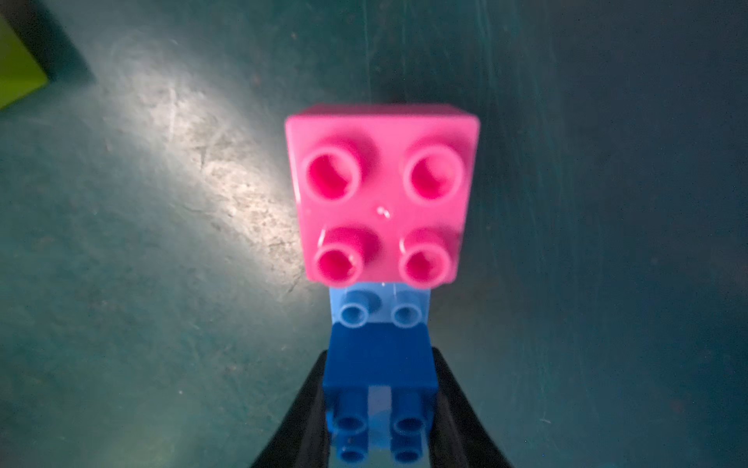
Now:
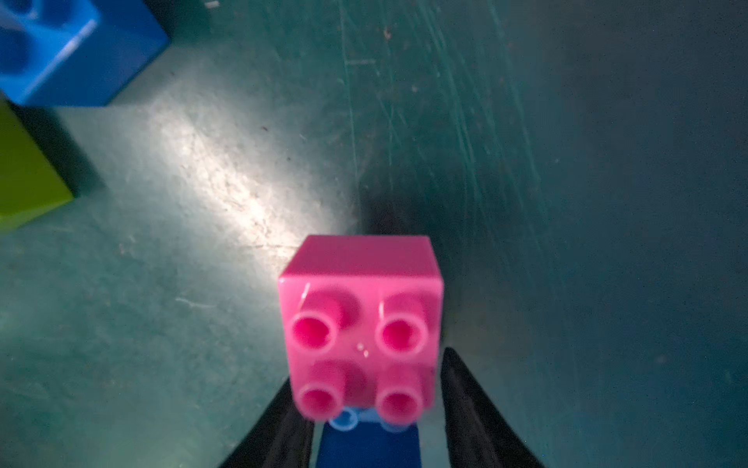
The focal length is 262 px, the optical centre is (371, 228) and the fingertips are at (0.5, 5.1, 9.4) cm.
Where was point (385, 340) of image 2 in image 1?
[413, 185]
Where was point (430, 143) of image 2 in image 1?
[446, 17]
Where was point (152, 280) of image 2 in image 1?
[144, 183]
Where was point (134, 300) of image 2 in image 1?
[125, 208]
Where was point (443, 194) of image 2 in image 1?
[458, 79]
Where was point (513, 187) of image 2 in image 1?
[529, 71]
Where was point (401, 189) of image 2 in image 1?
[414, 72]
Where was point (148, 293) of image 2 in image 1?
[139, 199]
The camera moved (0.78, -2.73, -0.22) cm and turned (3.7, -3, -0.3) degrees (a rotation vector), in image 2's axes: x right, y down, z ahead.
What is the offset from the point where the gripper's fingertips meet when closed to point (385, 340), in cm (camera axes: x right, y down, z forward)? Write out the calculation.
In image 1: (413, 185)
Lens distortion: small
Corrected for the turn = (413, 185) rotated by (-3.7, 3, 0.3) degrees = (427, 202)
Parallax in y = 202 - 340 = -138 px
Pixels from centre = 202 - 228 = -26 px
Depth = (focal length * move down - pixels from centre * move ahead) / parallax = (262 * (-2.73) - (-26) * (-0.22)) / (-138) = (-715.26 - 5.72) / (-138) = -720.98 / (-138) = 5.2 cm
Right of the camera = (x - centre x) * depth / focal length = (385 - 371) * 5.2 / 262 = 0.3 cm
Down from the camera = (y - centre y) * depth / focal length = (340 - 228) * 5.2 / 262 = 2.2 cm
From the fingertips = (right, down, depth) - fingertips = (0.3, 2.2, 5.2) - (0.5, 5.1, 9.4) = (-0.2, -2.9, -4.2) cm
Between the fingers? no
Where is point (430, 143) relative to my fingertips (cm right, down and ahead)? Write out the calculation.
In image 1: (446, 17)
Lens distortion: small
Corrected for the turn = (446, 17) rotated by (-3.7, 3, 0.3) degrees = (458, 41)
Parallax in y = 41 - 143 = -102 px
Pixels from centre = 41 - 228 = -187 px
Depth = (focal length * move down - pixels from centre * move ahead) / parallax = (262 * (-2.73) - (-187) * (-0.22)) / (-102) = (-715.26 - 41.14) / (-102) = -756.4 / (-102) = 7.4 cm
Right of the camera: about 1.7 cm
Down from the camera: about -2.2 cm
From the fingertips = (right, down, depth) - fingertips = (1.7, -2.2, 7.4) - (0.5, 5.1, 9.4) = (1.2, -7.3, -2.0) cm
Between the fingers? no
